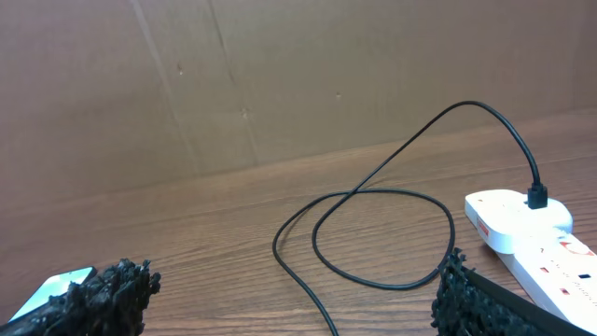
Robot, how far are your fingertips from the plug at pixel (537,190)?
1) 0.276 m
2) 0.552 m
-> 1
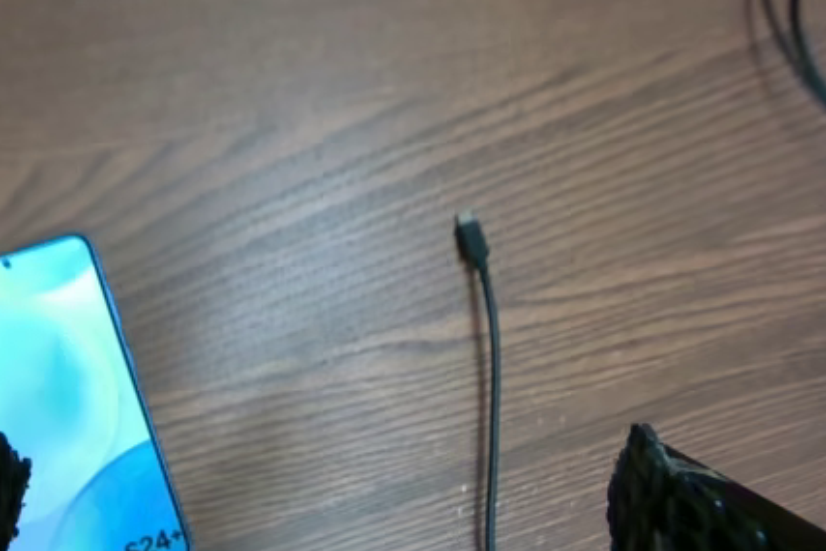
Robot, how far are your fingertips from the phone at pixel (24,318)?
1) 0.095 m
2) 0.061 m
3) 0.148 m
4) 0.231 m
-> 4
